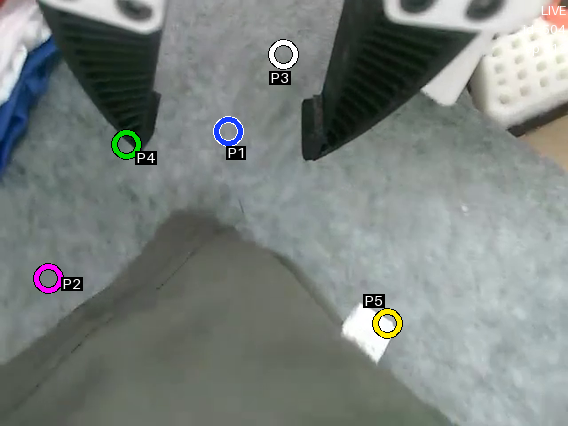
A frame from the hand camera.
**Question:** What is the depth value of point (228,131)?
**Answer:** About 18.1 cm

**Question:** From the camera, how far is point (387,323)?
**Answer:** About 14.8 cm

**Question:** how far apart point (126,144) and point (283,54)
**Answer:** About 8.6 cm

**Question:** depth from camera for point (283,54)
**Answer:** About 19.6 cm

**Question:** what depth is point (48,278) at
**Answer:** About 15.6 cm

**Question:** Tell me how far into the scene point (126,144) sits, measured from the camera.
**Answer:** About 17.9 cm

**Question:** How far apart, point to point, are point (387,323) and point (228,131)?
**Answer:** About 10.5 cm

